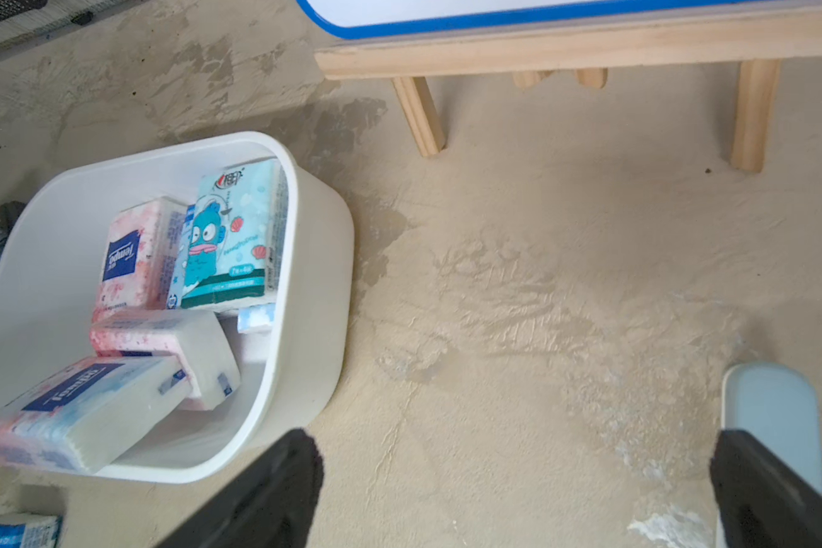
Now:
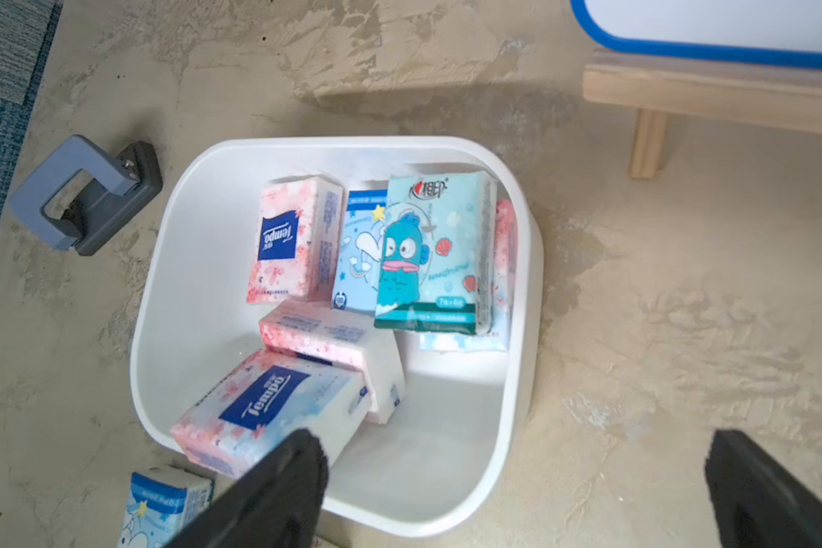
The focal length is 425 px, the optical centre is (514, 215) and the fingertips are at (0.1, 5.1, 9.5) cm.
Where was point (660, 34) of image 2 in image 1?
[373, 18]
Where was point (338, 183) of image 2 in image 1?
[183, 203]
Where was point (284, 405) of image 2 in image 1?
[88, 388]
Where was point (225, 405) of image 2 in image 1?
[32, 399]
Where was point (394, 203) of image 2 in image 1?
[202, 196]
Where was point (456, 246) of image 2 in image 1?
[247, 222]
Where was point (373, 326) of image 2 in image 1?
[185, 310]
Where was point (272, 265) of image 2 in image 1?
[113, 283]
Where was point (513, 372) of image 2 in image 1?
[280, 313]
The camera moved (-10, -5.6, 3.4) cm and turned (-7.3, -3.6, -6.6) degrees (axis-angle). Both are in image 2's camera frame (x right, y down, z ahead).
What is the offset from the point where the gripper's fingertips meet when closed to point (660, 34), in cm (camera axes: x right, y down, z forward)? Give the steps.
Match in image 1: (373, 18)
Lens distortion: small
With the camera's turn undone = (373, 18) rotated by (7.3, 3.6, 6.6) degrees = (421, -63)
Parallax in x = 421 - 660 = -239 px
Pixels from centre = 421 - 514 = -93 px
Depth = (focal length * move right - pixels from centre * move ahead) / parallax = (425 * (-10) - (-93) * 3.4) / (-239) = (-4250 - (-316.2)) / (-239) = -3933.8 / (-239) = 16.5 cm
Right of the camera ~ 5.6 cm
Down from the camera ~ -6.5 cm
Offset = (right, down, depth) - fingertips = (5.6, -6.5, 16.5) - (0.1, 5.1, 9.5) = (5.5, -11.6, 7.0) cm
If I closed now, would that point be between the fingertips? no
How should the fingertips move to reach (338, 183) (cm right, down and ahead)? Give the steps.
Match in image 1: (183, 203)
Lens distortion: small
With the camera's turn undone = (183, 203) rotated by (7.3, 3.6, 6.6) degrees = (225, 115)
Parallax in x = 225 - 338 = -113 px
Pixels from centre = 225 - 514 = -289 px
Depth = (focal length * move right - pixels from centre * move ahead) / parallax = (425 * (-10) - (-289) * 3.4) / (-113) = (-4250 - (-982.6)) / (-113) = -3267.4 / (-113) = 28.9 cm
Right of the camera ~ -12.0 cm
Down from the camera ~ -2.0 cm
Offset = (right, down, depth) - fingertips = (-12.0, -2.0, 28.9) - (0.1, 5.1, 9.5) = (-12.1, -7.1, 19.4) cm
If I closed now, would that point be between the fingertips? no
